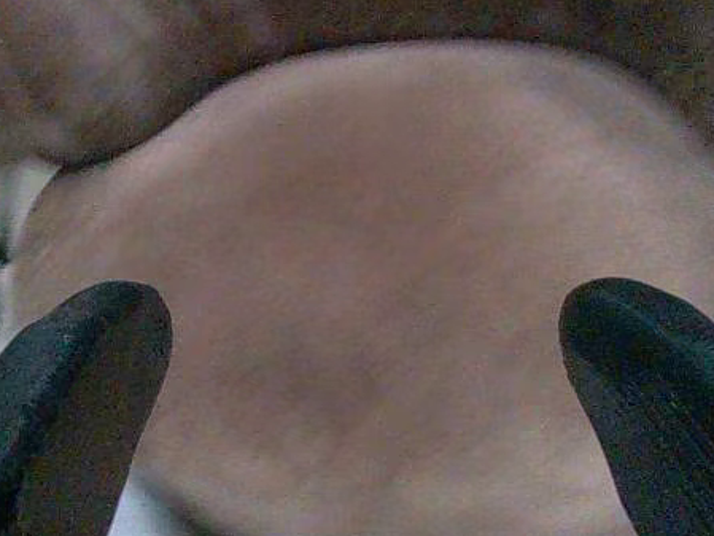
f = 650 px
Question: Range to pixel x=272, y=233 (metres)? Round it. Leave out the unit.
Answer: 0.52

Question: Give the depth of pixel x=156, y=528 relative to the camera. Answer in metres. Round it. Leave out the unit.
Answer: 0.47

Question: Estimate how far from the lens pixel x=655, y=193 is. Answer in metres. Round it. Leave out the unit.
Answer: 0.50

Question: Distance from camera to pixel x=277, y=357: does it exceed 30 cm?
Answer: Yep

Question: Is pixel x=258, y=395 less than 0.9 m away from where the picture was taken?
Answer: Yep

